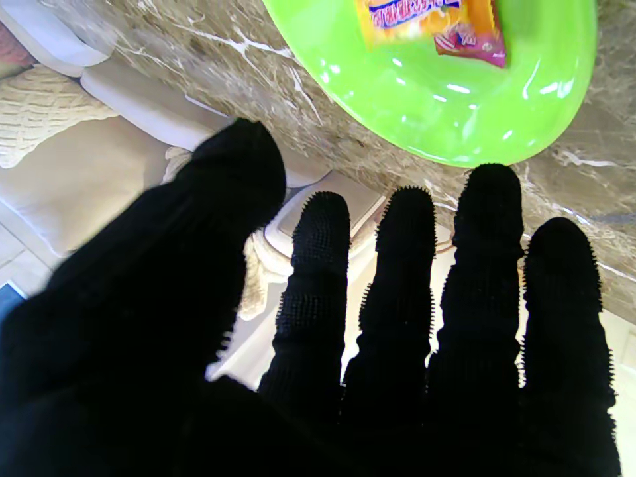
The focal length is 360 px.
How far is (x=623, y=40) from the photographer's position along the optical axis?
13.2 cm

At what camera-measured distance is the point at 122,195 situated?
509 millimetres

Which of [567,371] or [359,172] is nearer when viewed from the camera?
[567,371]

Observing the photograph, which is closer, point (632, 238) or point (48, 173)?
point (632, 238)

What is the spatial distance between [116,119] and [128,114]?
20mm

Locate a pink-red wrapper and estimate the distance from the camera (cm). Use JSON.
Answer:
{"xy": [470, 44], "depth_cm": 14.7}

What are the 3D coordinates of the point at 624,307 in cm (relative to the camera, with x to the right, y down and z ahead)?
(28.4, 6.4, 30.4)

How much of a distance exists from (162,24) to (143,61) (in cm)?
17.5

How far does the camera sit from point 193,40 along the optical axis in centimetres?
39.0

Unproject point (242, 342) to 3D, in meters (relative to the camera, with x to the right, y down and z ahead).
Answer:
(-0.078, 0.110, 0.390)

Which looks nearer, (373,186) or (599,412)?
(599,412)

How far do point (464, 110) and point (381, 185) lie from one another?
0.771 feet

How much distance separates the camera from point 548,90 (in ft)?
0.417

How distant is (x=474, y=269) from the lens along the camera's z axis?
0.318ft

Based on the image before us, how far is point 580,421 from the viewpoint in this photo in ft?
0.261

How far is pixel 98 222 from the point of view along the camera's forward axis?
48.5 centimetres

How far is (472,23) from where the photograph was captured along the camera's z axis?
13.9 centimetres

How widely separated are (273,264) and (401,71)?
0.940ft
